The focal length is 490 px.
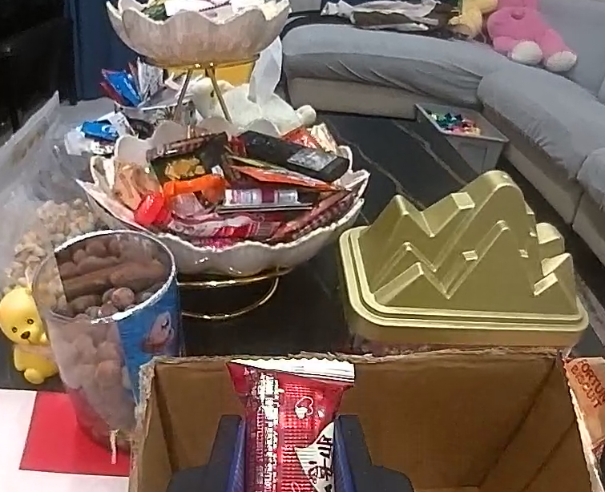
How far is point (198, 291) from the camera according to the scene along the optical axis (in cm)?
48.8

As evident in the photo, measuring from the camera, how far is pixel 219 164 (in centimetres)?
50.9

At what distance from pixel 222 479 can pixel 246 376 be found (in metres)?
0.036

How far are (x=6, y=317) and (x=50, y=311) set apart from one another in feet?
0.390

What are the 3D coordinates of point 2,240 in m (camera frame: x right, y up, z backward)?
(-0.275, 0.012, -0.394)

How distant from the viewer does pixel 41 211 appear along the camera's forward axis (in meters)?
0.421

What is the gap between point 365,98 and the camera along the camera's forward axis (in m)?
1.802

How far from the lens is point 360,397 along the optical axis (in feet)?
0.812

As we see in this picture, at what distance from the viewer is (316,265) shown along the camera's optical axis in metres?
0.556

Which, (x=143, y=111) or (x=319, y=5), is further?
(x=319, y=5)

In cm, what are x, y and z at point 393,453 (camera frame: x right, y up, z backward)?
(5.7, -12.7, -28.2)

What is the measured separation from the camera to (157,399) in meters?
0.225

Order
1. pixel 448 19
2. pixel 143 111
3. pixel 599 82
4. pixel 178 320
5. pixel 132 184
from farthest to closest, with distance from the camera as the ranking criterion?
pixel 448 19, pixel 599 82, pixel 143 111, pixel 132 184, pixel 178 320

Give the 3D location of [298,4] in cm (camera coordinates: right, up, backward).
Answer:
(-1.3, 124.9, -232.6)

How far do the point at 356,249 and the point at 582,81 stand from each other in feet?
6.678

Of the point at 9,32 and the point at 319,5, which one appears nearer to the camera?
the point at 9,32

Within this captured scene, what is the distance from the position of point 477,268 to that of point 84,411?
302 mm

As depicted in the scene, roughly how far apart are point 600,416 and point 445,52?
1.913 m

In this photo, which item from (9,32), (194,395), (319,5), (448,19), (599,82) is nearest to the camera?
(194,395)

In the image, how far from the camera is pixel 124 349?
0.914ft

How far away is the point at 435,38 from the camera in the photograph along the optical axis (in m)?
1.922

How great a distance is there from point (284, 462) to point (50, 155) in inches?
18.95

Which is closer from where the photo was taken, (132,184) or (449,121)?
(132,184)
